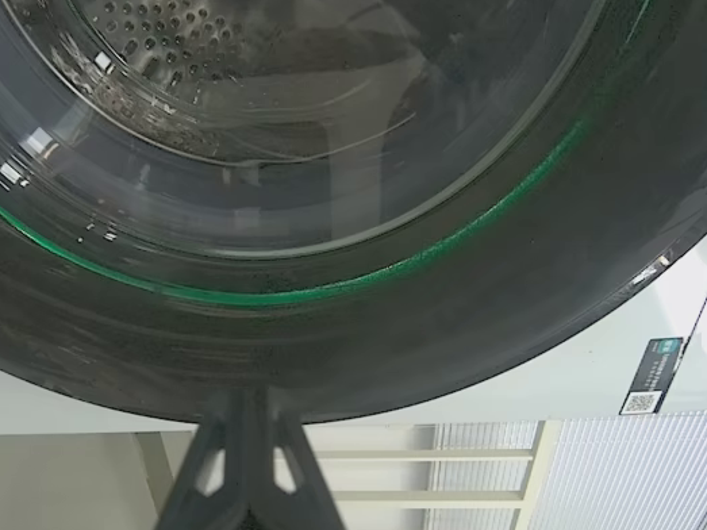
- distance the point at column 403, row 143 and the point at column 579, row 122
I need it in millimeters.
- roughly 79 mm
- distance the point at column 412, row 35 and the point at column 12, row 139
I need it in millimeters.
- roughly 197 mm
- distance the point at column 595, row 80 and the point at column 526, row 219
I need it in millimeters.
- roughly 65 mm
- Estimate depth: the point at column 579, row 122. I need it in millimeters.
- roughly 301 mm
